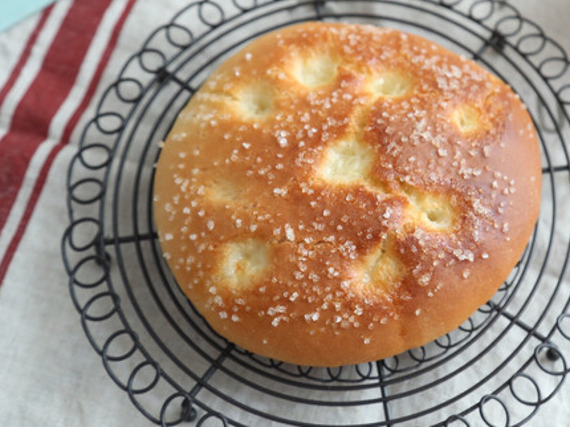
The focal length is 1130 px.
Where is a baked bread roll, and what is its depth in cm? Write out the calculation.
Pixel: (345, 192)
Opposite edges: (159, 232), (538, 153)
Size in the image = √((538 - 159)² + (232 - 153)²) = 387 px
Real size ≈ 12.4 cm
Distance = focal length × real size / size in the image = 1130 × 12.4 / 387 = 36.2 cm
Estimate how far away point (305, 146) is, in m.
0.36
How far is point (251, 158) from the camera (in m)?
0.36
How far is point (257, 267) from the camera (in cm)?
35.8
